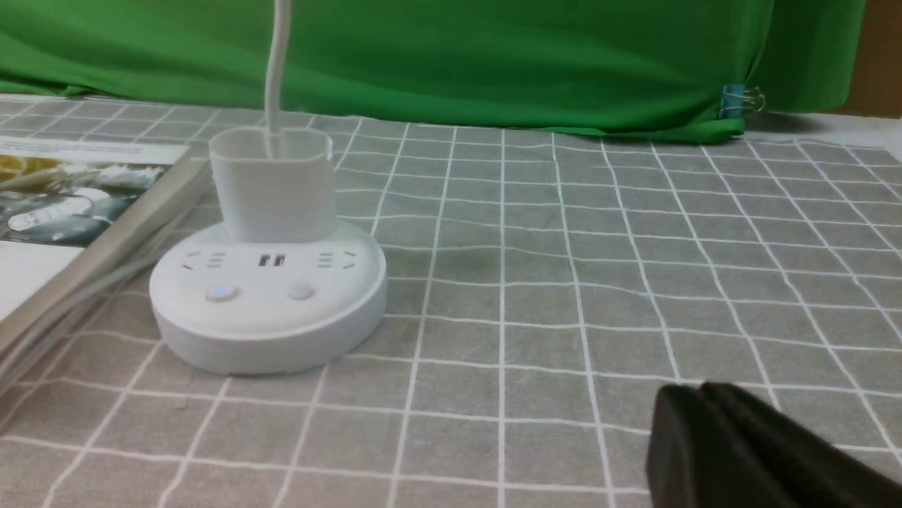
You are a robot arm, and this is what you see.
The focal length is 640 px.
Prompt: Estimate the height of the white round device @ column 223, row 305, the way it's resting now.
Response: 1.2 inches

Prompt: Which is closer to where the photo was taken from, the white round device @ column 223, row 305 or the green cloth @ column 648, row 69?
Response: The white round device

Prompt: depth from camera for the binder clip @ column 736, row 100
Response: 23.8 inches

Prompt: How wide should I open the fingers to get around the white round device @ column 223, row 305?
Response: 4.9 inches

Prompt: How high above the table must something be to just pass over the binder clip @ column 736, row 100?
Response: 2.1 inches

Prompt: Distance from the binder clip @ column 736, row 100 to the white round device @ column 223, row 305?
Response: 19.7 inches

